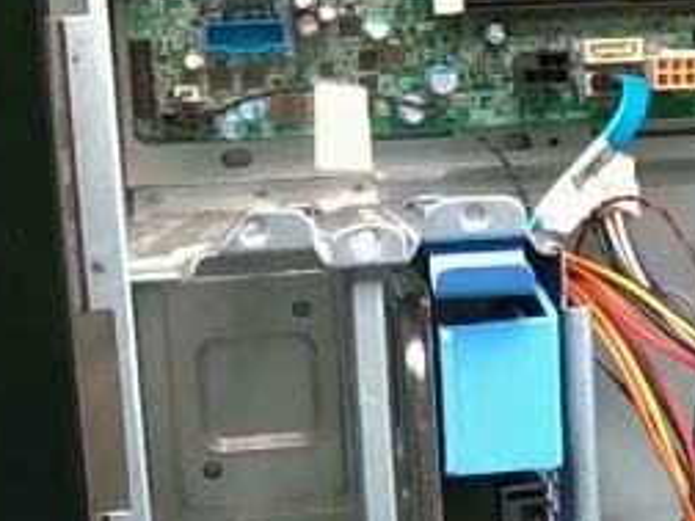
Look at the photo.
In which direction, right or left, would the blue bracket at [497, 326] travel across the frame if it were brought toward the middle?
Left

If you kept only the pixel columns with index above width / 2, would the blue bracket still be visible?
Yes

